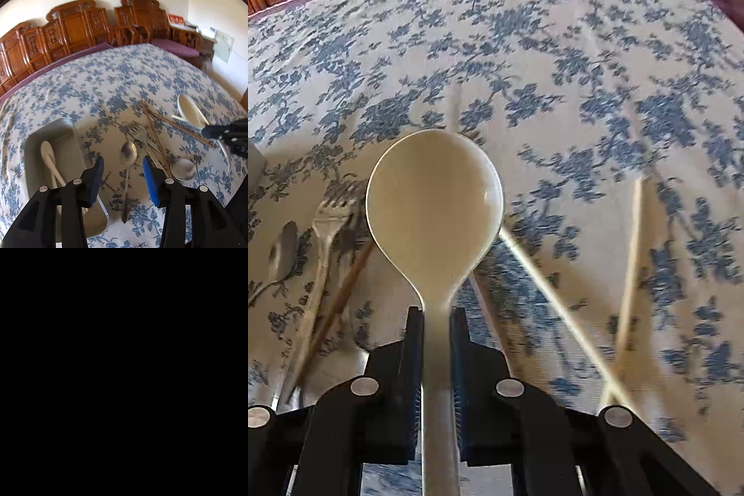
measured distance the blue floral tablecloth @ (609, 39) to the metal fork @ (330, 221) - 31.6 cm.
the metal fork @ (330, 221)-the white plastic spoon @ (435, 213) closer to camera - The white plastic spoon.
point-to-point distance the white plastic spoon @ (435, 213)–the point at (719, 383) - 16.6 cm.
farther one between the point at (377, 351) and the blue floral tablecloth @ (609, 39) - The blue floral tablecloth @ (609, 39).
